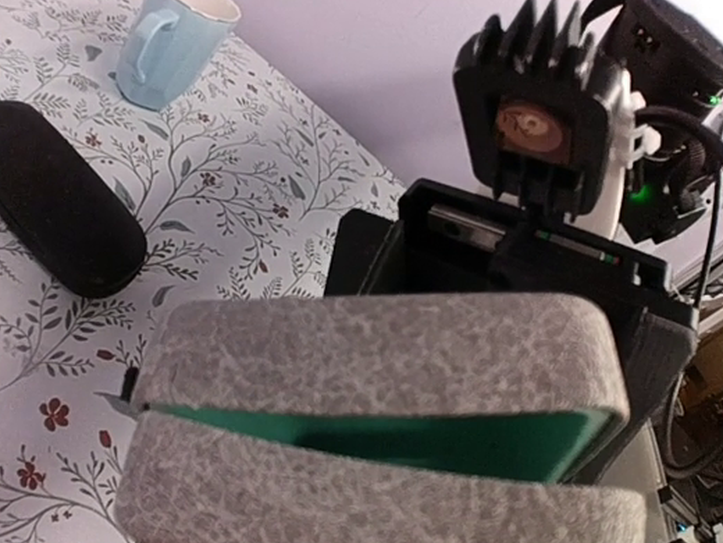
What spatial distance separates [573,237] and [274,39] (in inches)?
24.82

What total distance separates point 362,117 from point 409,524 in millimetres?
670

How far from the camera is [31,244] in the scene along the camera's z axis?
0.740ft

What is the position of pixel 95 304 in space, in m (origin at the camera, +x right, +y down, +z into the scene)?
(-0.158, 0.019, 0.252)

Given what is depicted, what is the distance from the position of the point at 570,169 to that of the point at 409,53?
0.582m

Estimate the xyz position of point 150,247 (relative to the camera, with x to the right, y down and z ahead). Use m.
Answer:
(-0.146, -0.017, 0.306)

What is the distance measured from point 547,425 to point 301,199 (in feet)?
1.431

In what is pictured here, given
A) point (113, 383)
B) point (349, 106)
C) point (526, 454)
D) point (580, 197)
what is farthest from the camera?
point (349, 106)

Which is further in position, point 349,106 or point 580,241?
point 349,106

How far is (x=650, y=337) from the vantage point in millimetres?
115

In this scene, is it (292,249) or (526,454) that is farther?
(292,249)

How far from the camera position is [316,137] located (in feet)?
1.883

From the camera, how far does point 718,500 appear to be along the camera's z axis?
2.454m

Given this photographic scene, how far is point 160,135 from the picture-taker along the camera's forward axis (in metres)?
0.377

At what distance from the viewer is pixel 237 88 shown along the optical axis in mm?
516

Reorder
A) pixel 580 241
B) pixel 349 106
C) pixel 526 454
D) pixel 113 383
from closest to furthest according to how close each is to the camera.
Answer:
1. pixel 526 454
2. pixel 580 241
3. pixel 113 383
4. pixel 349 106

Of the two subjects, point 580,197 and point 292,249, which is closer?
point 580,197

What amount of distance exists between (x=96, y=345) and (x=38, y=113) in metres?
0.159

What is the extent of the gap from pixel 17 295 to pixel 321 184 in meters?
0.347

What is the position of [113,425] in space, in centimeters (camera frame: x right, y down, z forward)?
(-13.1, 8.0, 21.7)

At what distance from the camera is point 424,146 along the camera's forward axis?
2.195 ft

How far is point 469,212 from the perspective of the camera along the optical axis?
162mm

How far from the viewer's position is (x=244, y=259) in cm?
36.2
